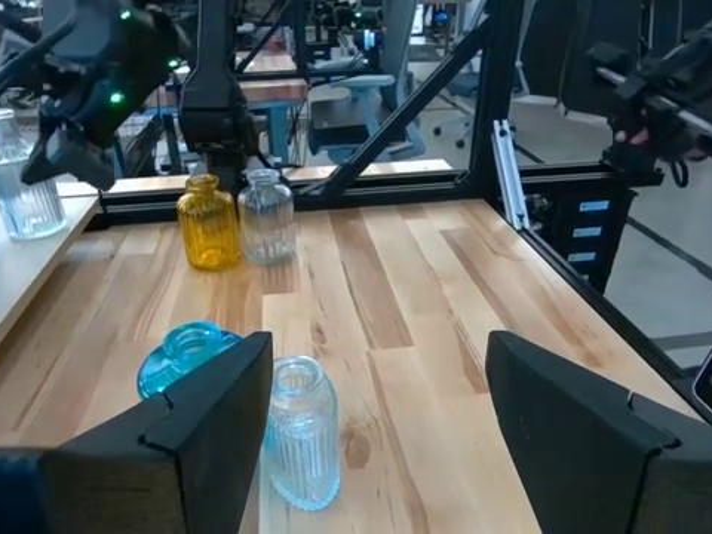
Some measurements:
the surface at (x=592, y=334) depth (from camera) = 434 mm
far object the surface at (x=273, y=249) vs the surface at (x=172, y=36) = the surface at (x=273, y=249)
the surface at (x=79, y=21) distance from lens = 350 mm
